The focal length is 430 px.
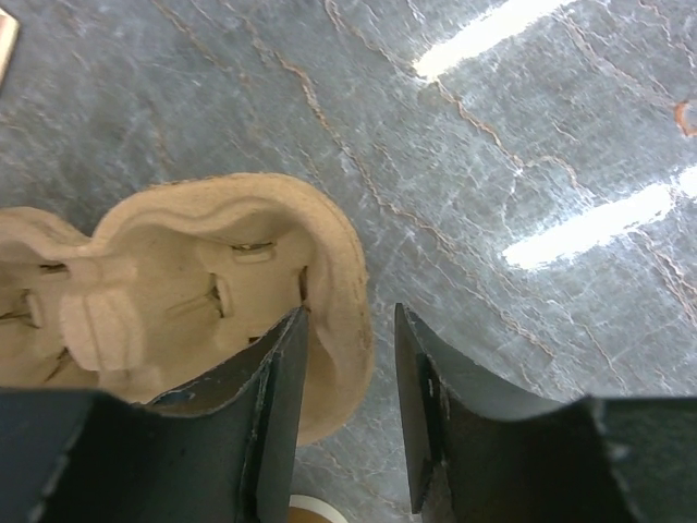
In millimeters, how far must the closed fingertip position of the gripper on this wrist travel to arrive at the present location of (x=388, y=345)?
65

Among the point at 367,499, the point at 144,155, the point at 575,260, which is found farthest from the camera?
the point at 367,499

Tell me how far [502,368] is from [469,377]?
0.415 ft

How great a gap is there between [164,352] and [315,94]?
12.7cm

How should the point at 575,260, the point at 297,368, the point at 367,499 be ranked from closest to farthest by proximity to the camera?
the point at 297,368, the point at 575,260, the point at 367,499

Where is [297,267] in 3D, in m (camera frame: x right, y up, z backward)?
(-0.025, -0.002, -0.187)

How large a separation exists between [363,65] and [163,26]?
9.3 cm

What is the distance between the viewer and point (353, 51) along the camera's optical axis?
0.586 ft

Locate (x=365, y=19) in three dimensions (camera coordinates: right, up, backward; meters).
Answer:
(0.004, 0.100, -0.175)

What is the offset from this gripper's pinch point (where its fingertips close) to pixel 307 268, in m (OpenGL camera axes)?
(-0.019, 0.016, -0.036)

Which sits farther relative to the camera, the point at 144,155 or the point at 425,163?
the point at 144,155

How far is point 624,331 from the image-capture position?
0.186 metres

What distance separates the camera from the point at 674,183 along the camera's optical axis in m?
0.169

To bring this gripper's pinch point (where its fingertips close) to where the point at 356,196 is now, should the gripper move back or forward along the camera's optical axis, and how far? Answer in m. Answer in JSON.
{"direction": "forward", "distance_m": 0.044}

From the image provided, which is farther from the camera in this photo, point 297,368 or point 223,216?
point 223,216

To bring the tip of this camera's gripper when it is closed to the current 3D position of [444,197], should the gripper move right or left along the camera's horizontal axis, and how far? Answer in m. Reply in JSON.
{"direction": "right", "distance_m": 0.041}

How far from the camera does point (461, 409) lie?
0.064 m

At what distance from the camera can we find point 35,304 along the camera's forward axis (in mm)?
222

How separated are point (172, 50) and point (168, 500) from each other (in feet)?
0.657

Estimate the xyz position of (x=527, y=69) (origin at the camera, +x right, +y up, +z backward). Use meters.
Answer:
(0.069, 0.077, -0.168)

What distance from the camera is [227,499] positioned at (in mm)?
64

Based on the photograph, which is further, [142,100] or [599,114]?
[142,100]

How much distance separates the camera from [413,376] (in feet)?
0.329

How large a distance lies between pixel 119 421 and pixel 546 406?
5.9 centimetres

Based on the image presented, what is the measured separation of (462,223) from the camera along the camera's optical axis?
188 millimetres

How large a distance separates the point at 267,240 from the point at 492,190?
0.325ft

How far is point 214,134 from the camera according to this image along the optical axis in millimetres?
198
